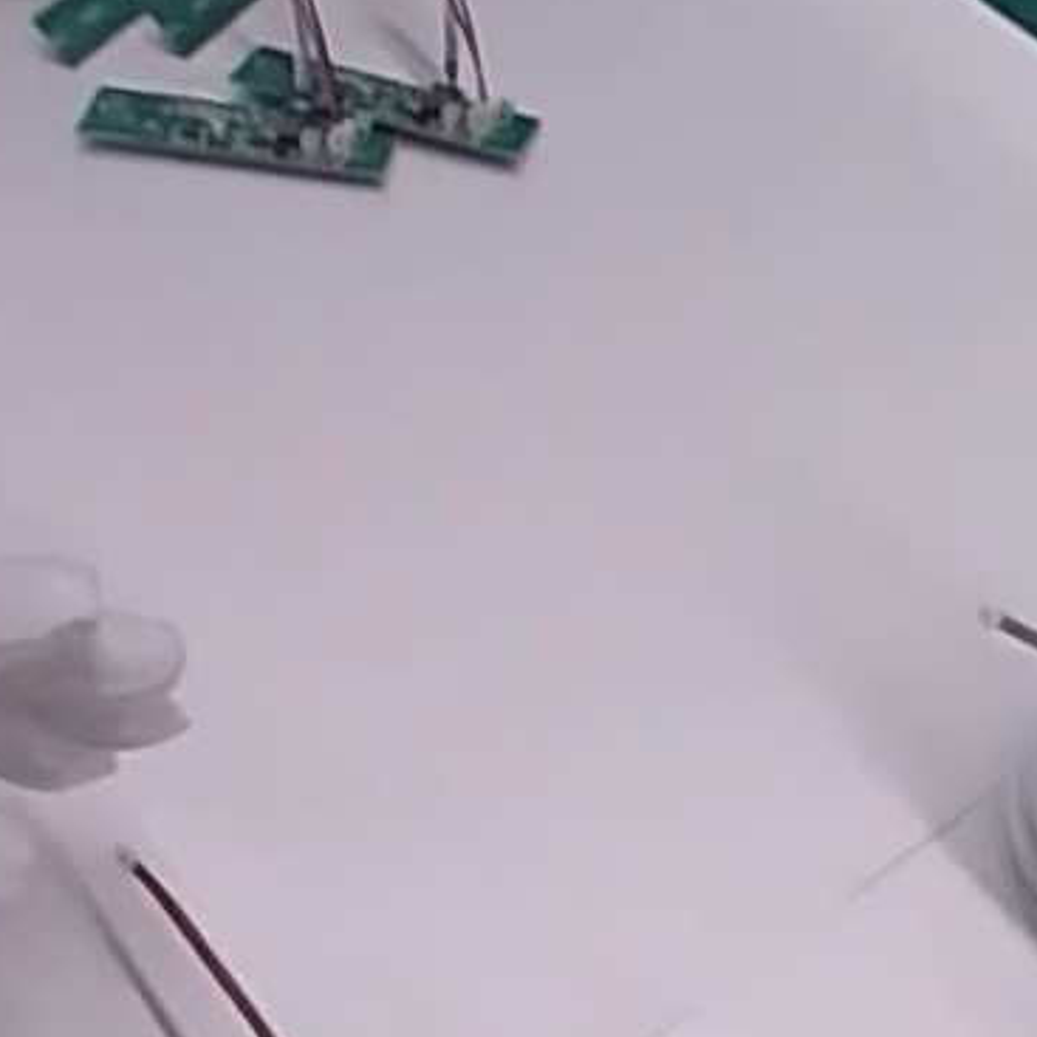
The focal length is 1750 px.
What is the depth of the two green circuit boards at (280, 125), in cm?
46.4
